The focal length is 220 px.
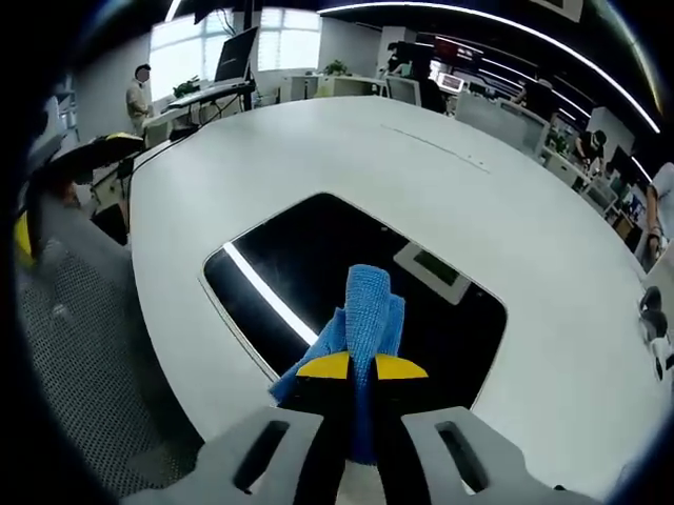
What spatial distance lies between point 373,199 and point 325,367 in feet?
0.659

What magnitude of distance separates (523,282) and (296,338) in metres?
0.228

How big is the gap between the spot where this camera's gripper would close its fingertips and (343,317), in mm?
23

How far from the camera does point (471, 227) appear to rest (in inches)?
9.20

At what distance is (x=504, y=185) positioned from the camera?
0.351 metres

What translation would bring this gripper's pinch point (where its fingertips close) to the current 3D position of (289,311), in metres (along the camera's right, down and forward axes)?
(-0.052, -0.016, 0.015)

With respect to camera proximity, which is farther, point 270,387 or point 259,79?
point 259,79

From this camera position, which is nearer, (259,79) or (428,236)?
(428,236)

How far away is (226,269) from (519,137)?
1.370 metres

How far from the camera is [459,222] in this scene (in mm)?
238

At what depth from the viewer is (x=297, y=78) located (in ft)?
11.359

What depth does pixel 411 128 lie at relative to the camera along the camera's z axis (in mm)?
517

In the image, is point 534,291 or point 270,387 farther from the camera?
point 534,291

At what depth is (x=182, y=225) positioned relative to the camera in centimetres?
19.6

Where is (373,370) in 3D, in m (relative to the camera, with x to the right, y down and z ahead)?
(0.011, 0.053, 0.090)

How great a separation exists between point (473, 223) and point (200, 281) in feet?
0.971

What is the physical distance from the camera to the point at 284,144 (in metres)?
0.356

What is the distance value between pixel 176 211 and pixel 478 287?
341 millimetres

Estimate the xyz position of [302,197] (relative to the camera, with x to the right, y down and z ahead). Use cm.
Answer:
(-5.3, -6.5, 24.1)

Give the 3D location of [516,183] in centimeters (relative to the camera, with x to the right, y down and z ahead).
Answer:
(37.9, -16.1, 38.0)

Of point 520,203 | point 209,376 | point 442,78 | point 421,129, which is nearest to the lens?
point 209,376

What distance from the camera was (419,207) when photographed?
0.248m

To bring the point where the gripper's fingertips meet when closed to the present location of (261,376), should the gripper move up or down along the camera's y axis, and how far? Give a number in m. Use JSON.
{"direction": "down", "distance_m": 0.020}

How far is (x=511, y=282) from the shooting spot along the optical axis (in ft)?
0.597

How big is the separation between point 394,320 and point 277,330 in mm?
74

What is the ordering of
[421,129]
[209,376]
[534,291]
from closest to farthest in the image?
[209,376] < [534,291] < [421,129]

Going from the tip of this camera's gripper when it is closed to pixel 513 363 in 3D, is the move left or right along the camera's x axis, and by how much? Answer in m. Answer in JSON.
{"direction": "right", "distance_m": 0.119}
